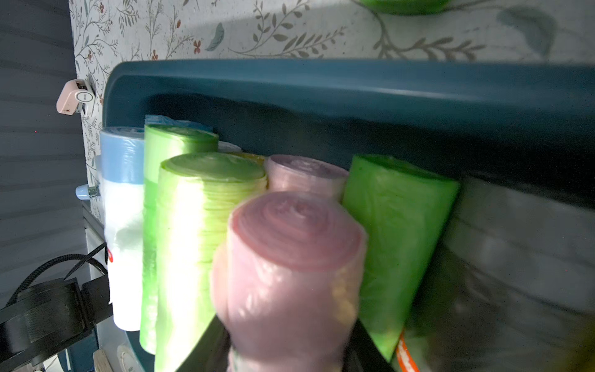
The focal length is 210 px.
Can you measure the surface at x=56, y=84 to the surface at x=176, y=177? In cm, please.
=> Roughly 61.8 cm in a straight line.
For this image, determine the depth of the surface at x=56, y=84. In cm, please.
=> Depth: 45.0 cm.
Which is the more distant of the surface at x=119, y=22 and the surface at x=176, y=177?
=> The surface at x=119, y=22, I'd say.
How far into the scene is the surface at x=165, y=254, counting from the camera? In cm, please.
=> It's 9.5 cm away.
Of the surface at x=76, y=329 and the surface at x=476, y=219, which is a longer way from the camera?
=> The surface at x=76, y=329, it's more distant.
